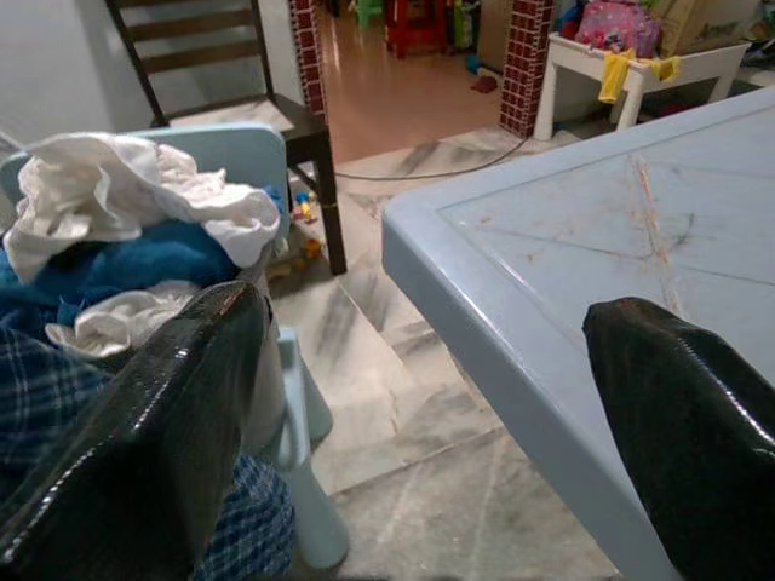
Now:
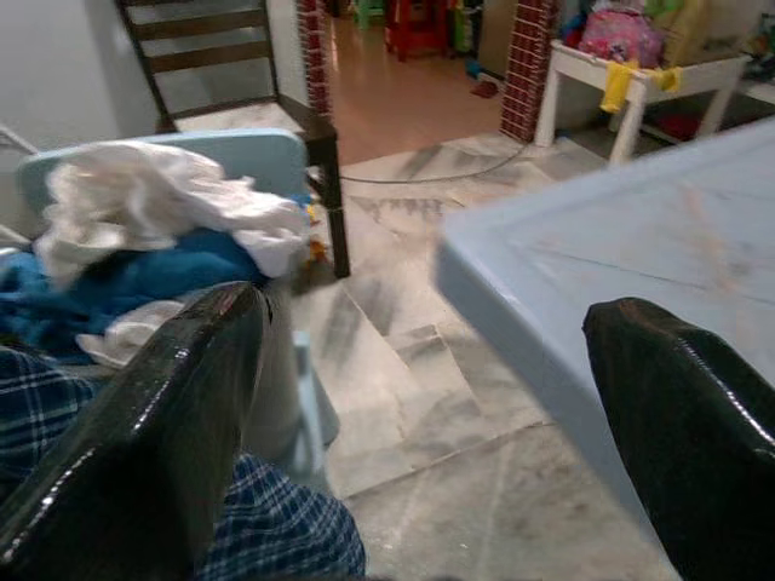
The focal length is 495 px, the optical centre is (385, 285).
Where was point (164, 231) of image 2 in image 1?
[132, 223]
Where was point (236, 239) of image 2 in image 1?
[206, 229]
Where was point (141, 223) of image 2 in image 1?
[108, 214]
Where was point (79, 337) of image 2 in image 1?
[48, 327]
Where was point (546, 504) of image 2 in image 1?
[540, 497]
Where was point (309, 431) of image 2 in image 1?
[294, 425]
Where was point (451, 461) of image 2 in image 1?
[444, 455]
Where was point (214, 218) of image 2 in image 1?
[184, 209]
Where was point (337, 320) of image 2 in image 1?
[332, 316]
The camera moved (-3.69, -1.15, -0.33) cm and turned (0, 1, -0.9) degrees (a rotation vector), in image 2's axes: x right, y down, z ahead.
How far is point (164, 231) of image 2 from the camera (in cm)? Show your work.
In image 1: (132, 223)
Lens distortion: small
Without the rotation = (132, 223) rotated by (0, -1, 0.9) degrees = (122, 218)
Parallax in x = 122 - 164 = -42 px
Pixels from centre = 122 - 385 = -263 px
Depth = (focal length * move right - pixels from centre * move ahead) / parallax = (495 * (-3.69) - (-263) * (-0.33)) / (-42) = (-1826.55 - 86.79) / (-42) = -1913.34 / (-42) = 45.6 cm
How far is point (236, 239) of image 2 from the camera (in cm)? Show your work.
In image 1: (206, 229)
Lens distortion: small
Without the rotation = (206, 229) rotated by (0, -1, 0.9) degrees = (197, 226)
Parallax in x = 197 - 236 = -39 px
Pixels from centre = 197 - 385 = -188 px
Depth = (focal length * move right - pixels from centre * move ahead) / parallax = (495 * (-3.69) - (-188) * (-0.33)) / (-39) = (-1826.55 - 62.04) / (-39) = -1888.59 / (-39) = 48.4 cm
